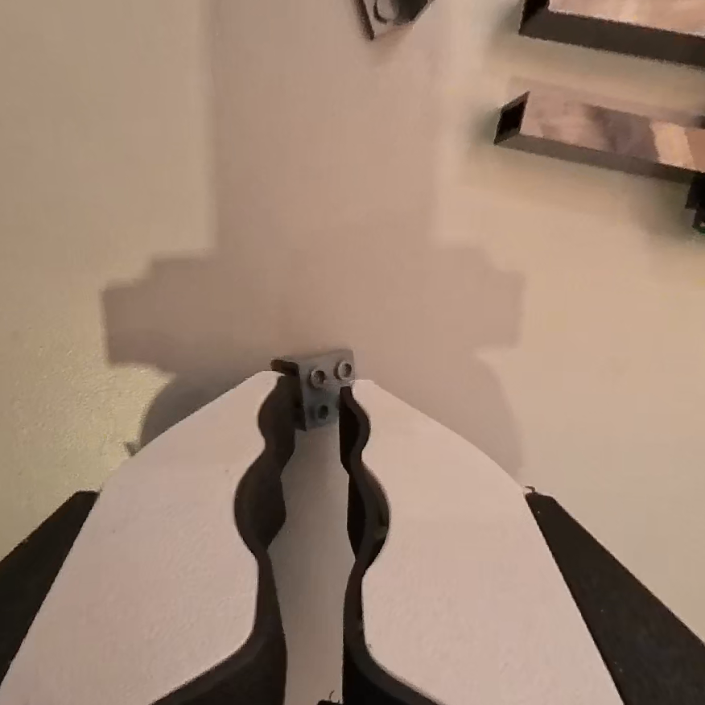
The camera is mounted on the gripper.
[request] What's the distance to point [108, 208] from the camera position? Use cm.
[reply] Its depth is about 14.1 cm.
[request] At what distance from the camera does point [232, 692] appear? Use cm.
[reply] Roughly 6.4 cm from the viewpoint.
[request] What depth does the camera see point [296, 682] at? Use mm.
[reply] Maybe 168 mm.
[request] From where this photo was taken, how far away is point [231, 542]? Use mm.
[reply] Approximately 82 mm.
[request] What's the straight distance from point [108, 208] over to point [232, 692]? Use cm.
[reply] Estimated: 10.9 cm.
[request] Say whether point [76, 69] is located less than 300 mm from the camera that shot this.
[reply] yes
